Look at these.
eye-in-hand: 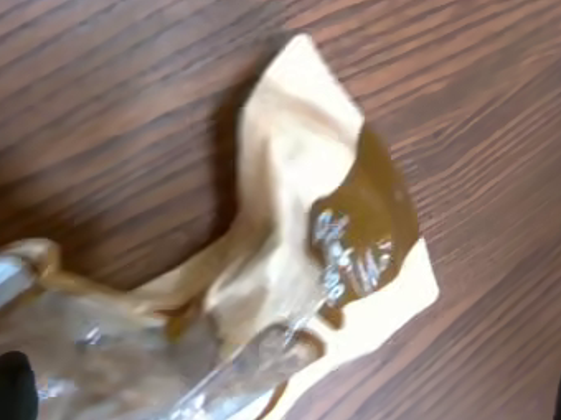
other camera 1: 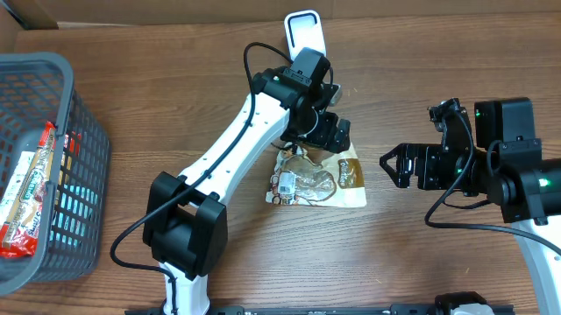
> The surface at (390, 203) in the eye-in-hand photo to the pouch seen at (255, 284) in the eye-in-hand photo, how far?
66 millimetres
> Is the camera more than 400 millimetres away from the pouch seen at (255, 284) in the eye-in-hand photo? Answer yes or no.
no
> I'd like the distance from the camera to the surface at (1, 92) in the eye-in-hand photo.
180 millimetres
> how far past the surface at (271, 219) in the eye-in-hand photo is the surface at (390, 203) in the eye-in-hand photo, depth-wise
28 millimetres
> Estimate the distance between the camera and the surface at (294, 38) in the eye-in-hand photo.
206 millimetres
